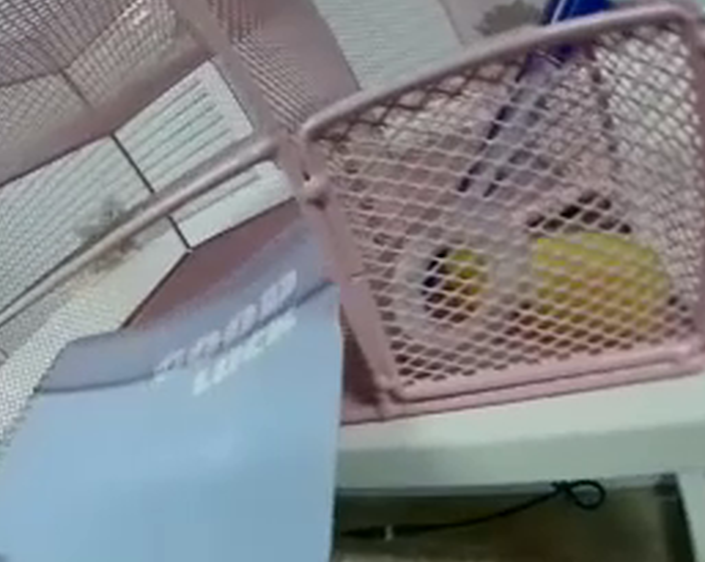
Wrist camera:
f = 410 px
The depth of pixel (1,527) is 10.2 centimetres.
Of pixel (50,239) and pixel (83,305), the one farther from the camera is pixel (50,239).
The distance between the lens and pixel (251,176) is 71.5 centimetres.
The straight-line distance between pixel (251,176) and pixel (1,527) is 67.0 centimetres.
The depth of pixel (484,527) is 84.3 centimetres.
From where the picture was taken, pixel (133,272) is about 60.2 centimetres away.
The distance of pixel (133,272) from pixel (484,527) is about 85.8 centimetres.
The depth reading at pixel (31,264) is 84.7 centimetres.
